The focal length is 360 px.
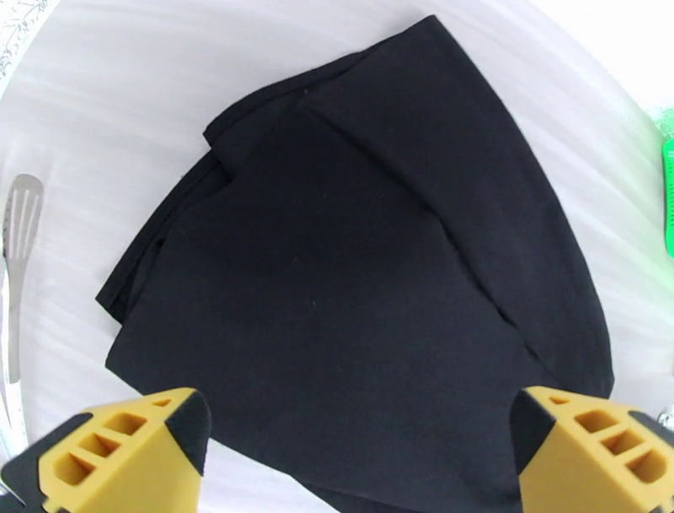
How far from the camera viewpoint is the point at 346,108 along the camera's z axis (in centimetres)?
22.3

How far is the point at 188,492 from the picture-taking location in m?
0.072

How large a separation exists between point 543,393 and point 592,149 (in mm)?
356

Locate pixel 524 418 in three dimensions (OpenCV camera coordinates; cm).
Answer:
(5.0, 4.9, 8.4)

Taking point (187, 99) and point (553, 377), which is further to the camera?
point (553, 377)

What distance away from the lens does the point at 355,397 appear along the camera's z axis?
0.218 m

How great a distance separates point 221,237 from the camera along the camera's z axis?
200mm

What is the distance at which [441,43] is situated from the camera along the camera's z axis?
0.805 ft

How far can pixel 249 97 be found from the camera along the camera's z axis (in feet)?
0.688

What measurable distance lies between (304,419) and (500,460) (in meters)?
0.191

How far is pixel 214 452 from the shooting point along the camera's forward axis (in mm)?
195

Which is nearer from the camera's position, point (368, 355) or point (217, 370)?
point (217, 370)

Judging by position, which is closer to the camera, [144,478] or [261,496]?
[144,478]

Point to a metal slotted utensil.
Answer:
(17, 253)

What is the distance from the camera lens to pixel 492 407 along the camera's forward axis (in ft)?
0.826

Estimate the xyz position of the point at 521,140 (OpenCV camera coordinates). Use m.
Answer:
(0.145, -0.090, 0.264)

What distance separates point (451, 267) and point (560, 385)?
0.186 metres

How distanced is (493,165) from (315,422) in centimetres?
22.4
